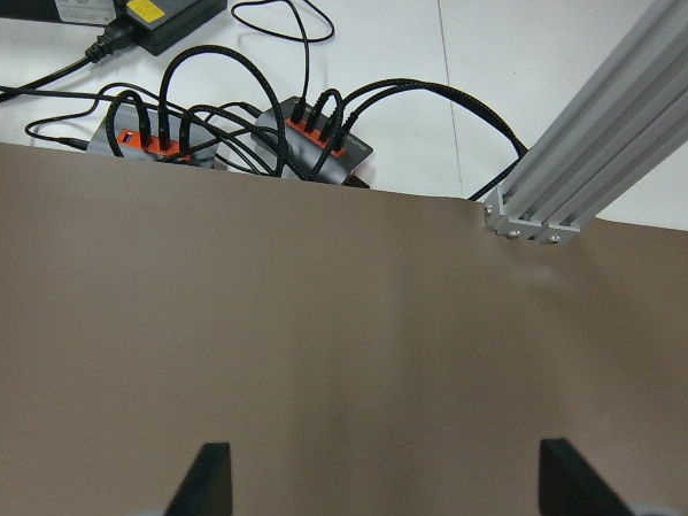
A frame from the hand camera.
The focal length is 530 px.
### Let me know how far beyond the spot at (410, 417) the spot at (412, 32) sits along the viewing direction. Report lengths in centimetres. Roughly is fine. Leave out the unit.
28

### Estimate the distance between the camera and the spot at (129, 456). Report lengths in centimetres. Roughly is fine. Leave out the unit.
28

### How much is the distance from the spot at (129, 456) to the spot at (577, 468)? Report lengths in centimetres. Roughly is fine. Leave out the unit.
23

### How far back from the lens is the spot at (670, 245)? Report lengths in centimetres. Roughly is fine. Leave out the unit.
44

